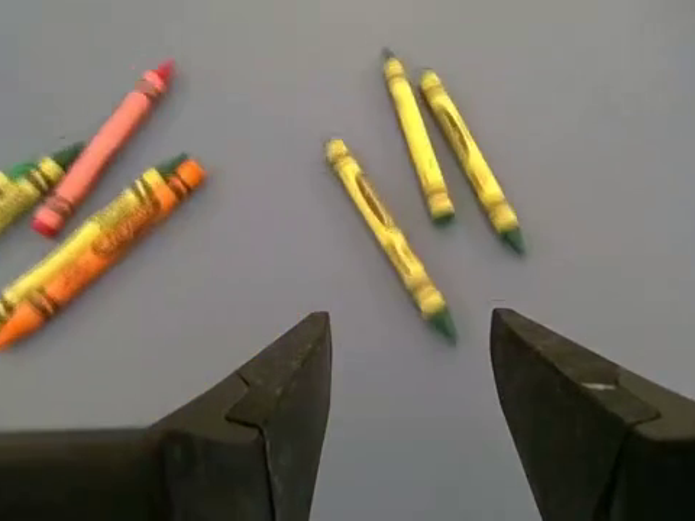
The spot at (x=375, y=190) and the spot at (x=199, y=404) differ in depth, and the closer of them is the spot at (x=199, y=404).
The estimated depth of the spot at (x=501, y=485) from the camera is 141 mm.
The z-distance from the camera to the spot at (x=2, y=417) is 153 mm.
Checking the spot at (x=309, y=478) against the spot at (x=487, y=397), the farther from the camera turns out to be the spot at (x=487, y=397).
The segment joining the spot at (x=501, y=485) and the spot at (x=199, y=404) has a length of 111 mm.
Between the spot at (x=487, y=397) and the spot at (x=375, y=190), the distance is 87 mm.
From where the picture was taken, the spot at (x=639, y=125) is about 197 mm away.
